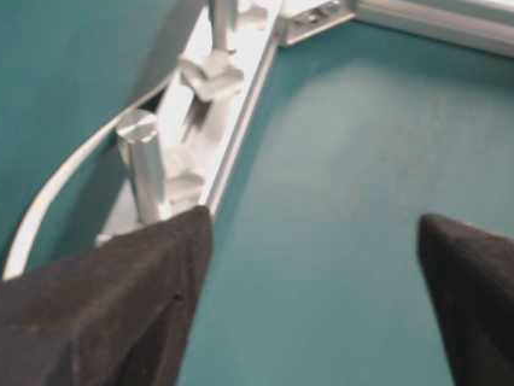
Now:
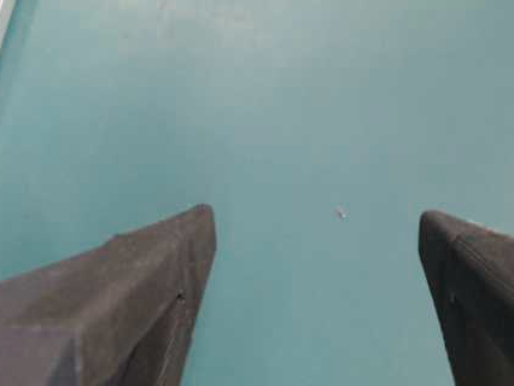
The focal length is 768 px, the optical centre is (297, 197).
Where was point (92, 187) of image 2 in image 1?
[286, 345]
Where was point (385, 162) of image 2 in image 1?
out of view
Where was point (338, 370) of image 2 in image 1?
out of view
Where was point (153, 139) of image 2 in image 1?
[339, 308]
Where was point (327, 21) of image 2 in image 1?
[488, 219]
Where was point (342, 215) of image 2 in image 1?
out of view
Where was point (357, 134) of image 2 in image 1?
out of view
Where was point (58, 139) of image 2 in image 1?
[259, 299]
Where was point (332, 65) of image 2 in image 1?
hidden
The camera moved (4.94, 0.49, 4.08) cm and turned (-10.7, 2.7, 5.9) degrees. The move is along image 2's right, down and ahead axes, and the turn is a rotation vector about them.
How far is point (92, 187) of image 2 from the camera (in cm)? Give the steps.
Match in image 1: (286, 345)
Lens distortion: small
Corrected for the turn = (286, 345) rotated by (10.7, -2.7, -5.9) degrees = (258, 202)
Parallax in x = 258 - 92 = 166 px
Pixels from centre = 258 - 297 = -39 px
Depth = (focal length × move right - pixels from centre × move ahead) / parallax = (768 × 4.94 - (-39) × 4.08) / 166 = (3793.92 - (-159.12)) / 166 = 3953.04 / 166 = 23.8 cm
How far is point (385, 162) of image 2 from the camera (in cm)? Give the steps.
Match in image 1: out of view, so can't triangulate
Depth by eye ≈ 24.9 cm
